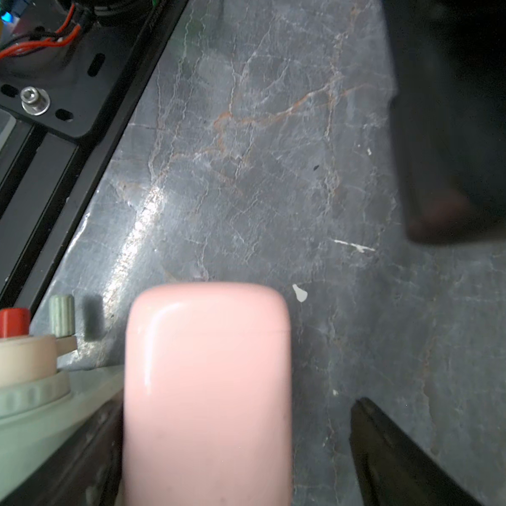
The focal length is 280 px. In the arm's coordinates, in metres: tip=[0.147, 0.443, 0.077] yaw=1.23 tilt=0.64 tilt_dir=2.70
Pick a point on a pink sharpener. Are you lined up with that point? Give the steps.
Pink sharpener: pixel (209, 350)
Spot straight below the gripper: (240, 412)
Offset right in the picture ≈ -0.011 m
Offset up in the picture ≈ 0.021 m
Picture right, in the arm's axes = (cos(yaw), sin(yaw)) = (cos(1.23), sin(1.23)) = (0.334, 0.942)
Picture up, in the arm's axes = (-sin(yaw), cos(yaw)) = (-0.942, 0.334)
Move = offset right × picture right + offset up × picture up = -0.011 × (0.334, 0.942) + 0.021 × (-0.942, 0.334) = (-0.023, -0.003) m
Goal = tip + move = (0.147, 0.443) + (-0.023, -0.003) = (0.124, 0.440) m
Length of the move = √((-0.023)² + (-0.003)²) = 0.023 m
Lined up (within 0.02 m)? 0.023 ≥ 0.02, so no
